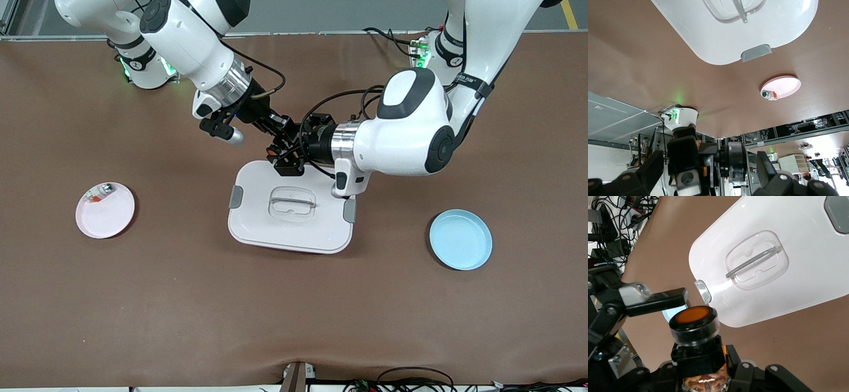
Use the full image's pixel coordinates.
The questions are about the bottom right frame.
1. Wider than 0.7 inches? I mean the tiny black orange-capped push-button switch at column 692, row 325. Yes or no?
yes
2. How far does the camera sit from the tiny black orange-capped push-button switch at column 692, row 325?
105 millimetres
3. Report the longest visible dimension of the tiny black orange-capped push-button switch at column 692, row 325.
52 millimetres
